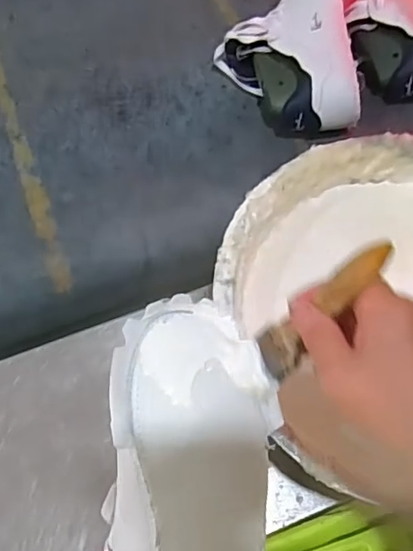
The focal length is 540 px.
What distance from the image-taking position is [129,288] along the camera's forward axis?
0.590 m

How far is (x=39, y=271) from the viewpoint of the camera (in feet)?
1.964

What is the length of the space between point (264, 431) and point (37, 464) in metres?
0.229

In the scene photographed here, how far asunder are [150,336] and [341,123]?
409 millimetres

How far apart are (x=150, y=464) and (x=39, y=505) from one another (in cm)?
18.7

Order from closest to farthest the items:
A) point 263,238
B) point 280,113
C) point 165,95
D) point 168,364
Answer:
point 168,364, point 263,238, point 280,113, point 165,95

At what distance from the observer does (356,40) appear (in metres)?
0.722

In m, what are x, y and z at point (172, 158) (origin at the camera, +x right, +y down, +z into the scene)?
(-0.041, -0.140, 0.667)

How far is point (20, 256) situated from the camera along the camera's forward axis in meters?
0.607

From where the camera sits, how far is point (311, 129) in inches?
25.86

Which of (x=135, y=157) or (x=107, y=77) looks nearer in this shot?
(x=135, y=157)

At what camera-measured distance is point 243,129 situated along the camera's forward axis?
0.694m

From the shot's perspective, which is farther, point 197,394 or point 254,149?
point 254,149

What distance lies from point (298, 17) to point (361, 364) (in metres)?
0.518

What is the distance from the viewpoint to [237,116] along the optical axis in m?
0.705

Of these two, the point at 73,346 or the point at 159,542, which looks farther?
the point at 73,346

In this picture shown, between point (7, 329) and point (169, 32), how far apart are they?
466mm

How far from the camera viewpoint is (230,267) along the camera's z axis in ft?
1.516

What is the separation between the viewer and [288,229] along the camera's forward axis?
0.524m

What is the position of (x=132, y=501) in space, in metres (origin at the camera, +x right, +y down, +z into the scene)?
(-0.046, 0.142, 0.331)

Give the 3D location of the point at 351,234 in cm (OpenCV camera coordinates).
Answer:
(14.1, -3.9, 53.4)

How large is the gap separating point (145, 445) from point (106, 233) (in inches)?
13.21

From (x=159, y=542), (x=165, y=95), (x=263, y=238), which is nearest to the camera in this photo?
(x=159, y=542)
